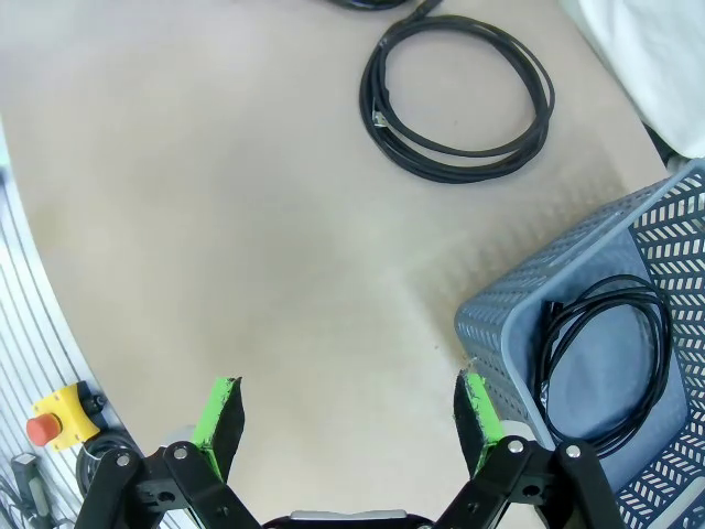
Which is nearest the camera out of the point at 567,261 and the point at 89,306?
The point at 567,261 is closest.
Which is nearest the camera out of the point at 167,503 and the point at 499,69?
The point at 167,503 is closest.
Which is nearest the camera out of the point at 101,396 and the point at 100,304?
The point at 100,304 is closest.
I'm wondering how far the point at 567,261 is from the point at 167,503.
roughly 210 mm
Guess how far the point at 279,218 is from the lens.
Approximately 310 mm.
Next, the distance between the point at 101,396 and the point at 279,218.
roughly 368 mm
